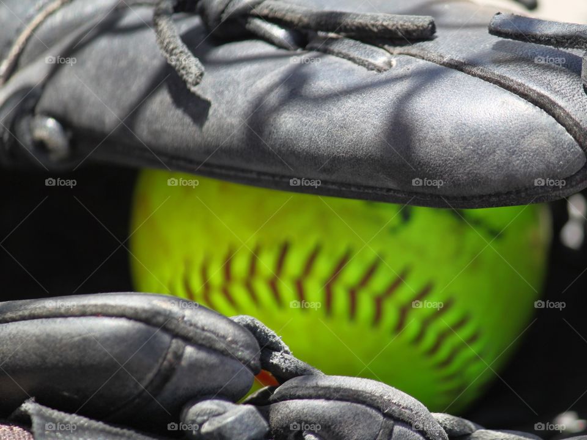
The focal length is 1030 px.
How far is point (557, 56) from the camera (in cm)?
21.8
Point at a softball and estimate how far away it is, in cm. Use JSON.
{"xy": [350, 277], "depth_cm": 23.6}
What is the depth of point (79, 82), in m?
0.260
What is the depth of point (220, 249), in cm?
24.6
